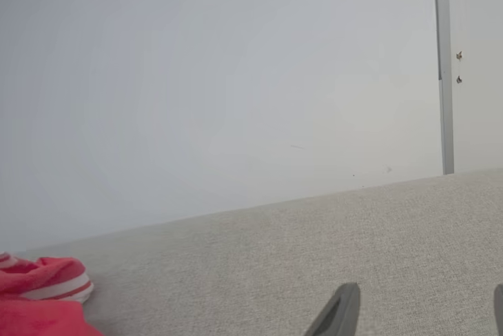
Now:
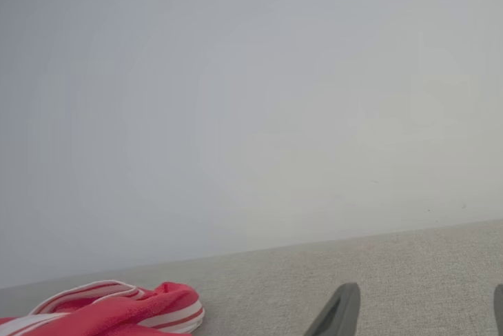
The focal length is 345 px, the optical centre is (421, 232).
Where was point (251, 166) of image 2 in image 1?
[149, 133]
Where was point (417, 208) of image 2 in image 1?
[341, 172]
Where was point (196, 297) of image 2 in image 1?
[82, 268]
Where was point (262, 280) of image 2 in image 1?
[161, 250]
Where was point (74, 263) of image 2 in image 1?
out of view
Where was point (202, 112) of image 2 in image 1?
[84, 73]
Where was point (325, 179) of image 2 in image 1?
[237, 144]
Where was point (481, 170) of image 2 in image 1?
[403, 131]
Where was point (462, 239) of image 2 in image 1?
[375, 197]
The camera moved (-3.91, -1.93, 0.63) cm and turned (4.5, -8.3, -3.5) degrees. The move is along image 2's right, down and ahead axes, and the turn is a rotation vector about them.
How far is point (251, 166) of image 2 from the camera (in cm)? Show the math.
Match in image 1: (149, 133)
Lens distortion: too large to triangulate
Depth: about 54.8 cm
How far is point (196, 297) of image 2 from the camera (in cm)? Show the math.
Match in image 1: (82, 268)
Lens distortion: too large to triangulate
Depth: about 27.5 cm
